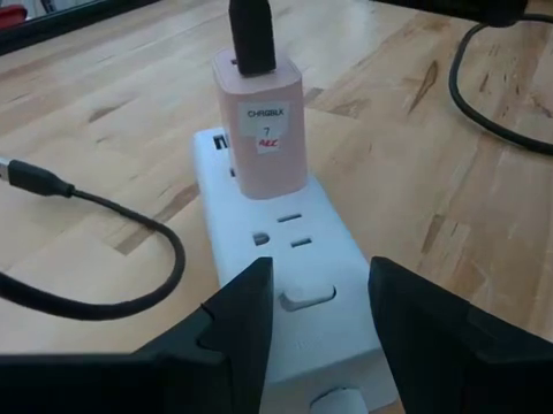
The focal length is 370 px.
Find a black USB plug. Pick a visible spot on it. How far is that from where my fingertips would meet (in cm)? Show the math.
Where the fingertips would meet: at (323, 275), depth ≈ 11.0 cm
Black USB plug: at (251, 32), depth ≈ 11.5 cm
Forward = object depth − fingertip depth = 11.5 − 11.0 = 0.5 cm
Right of the fingertips ≈ -2.2 cm
Down from the fingertips ≈ -7.4 cm
Distance = √(forward² + right² + down²) = √(0.5² + (-2.2)² + (-7.4)²) = 7.7 cm
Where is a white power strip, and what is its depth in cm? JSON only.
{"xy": [292, 248], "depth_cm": 12.2}
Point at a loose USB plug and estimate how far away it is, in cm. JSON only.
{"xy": [10, 173], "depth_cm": 19.8}
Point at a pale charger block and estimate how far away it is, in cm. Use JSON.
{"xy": [262, 145], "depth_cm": 12.7}
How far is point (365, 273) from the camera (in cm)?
11.4
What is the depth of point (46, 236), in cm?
19.1
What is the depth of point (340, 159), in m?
0.224
